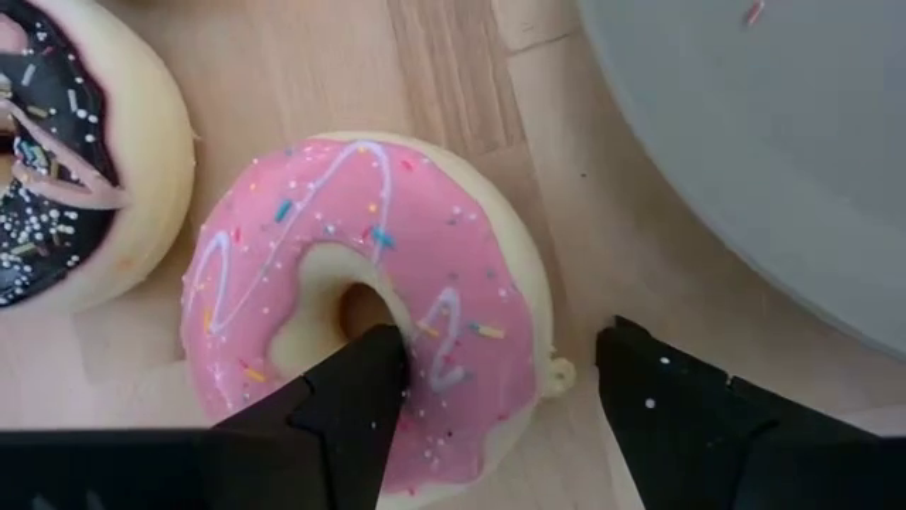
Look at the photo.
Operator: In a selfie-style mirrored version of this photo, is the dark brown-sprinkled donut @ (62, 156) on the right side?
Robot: yes
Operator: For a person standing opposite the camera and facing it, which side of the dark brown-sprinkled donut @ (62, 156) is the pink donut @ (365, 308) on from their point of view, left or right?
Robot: left
